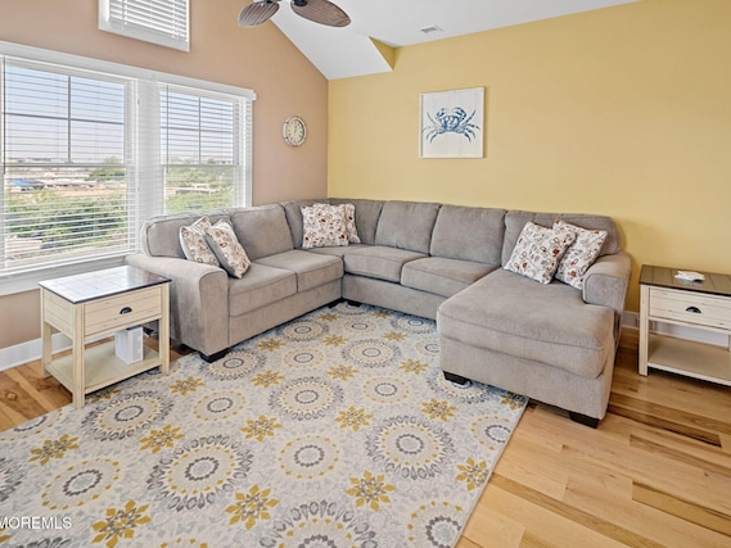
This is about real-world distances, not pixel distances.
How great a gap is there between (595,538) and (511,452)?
1.74 feet

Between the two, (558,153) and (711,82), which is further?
(558,153)

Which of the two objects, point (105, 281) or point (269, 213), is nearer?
point (105, 281)

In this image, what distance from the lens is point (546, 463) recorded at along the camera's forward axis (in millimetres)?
2065

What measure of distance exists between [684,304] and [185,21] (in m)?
4.19

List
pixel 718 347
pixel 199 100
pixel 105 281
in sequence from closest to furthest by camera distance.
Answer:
1. pixel 105 281
2. pixel 718 347
3. pixel 199 100

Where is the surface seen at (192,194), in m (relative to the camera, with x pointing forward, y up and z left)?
(3.95, 0.71, 1.56)

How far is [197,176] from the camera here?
157 inches

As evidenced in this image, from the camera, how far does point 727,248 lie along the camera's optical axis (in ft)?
10.7

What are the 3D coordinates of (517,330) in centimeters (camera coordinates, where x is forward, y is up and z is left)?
(244, -31, -82)

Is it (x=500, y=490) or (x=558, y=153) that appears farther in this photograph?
(x=558, y=153)

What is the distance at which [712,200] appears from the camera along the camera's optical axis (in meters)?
3.26

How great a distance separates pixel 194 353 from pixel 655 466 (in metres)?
2.77

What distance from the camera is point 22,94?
2.73 meters

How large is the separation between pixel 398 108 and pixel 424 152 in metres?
0.58

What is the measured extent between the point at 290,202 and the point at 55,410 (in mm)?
2848

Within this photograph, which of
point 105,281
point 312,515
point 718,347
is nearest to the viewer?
point 312,515

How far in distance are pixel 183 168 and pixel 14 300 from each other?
1626 mm

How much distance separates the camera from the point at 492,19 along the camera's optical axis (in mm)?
3851

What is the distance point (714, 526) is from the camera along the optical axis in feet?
5.65

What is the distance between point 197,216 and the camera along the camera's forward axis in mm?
3651

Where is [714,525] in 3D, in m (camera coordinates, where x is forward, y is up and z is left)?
(1.73, -0.96, -1.33)

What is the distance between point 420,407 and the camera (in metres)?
2.52
